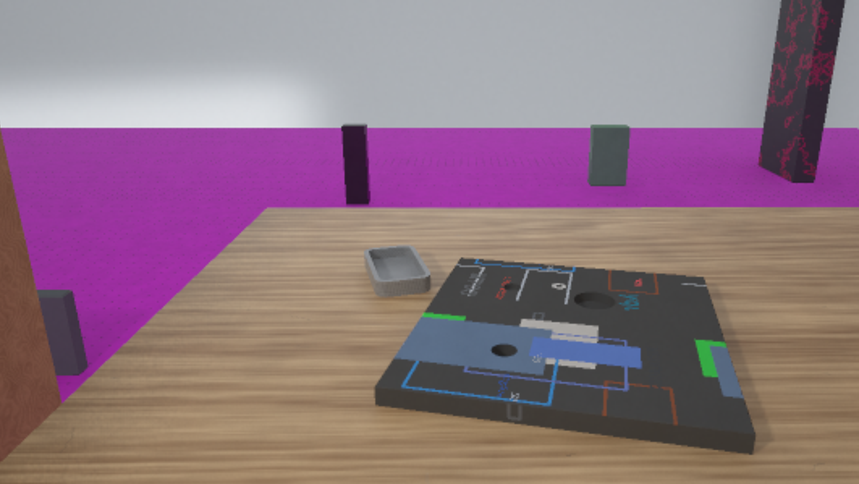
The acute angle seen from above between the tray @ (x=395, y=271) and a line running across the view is 77°.
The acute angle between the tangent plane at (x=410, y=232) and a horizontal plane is 0°.
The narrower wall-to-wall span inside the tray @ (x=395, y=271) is 3 cm.
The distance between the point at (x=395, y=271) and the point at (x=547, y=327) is 14 cm.
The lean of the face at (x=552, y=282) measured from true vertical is 90°.
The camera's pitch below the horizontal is 19°.
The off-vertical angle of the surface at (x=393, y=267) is 90°.
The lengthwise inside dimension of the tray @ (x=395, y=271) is 6 cm.
